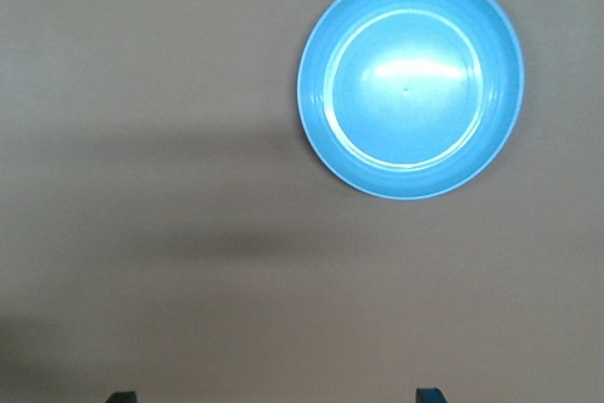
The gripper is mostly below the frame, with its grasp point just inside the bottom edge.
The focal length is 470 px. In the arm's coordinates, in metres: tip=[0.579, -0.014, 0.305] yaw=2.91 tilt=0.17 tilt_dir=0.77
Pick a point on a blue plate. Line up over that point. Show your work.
Blue plate: at (410, 85)
Spot straight below the gripper: (325, 202)
Error right in the image ≈ 0.078 m
Error up in the image ≈ 0.110 m
Image right, in the arm's axes = (cos(yaw), sin(yaw)) = (cos(2.91), sin(2.91)) = (-0.973, 0.230)
Image up, in the arm's axes = (-sin(yaw), cos(yaw)) = (-0.230, -0.973)
Move = error right × image right + error up × image up = 0.078 × (-0.973, 0.230) + 0.110 × (-0.230, -0.973) = (-0.101, -0.089) m
New position = tip + move = (0.579, -0.014) + (-0.101, -0.089) = (0.478, -0.103) m
Length of the move = √((-0.101)² + (-0.089)²) = 0.135 m
Lined up before moving (within 0.02 m)? 0.135 ≥ 0.02, so no
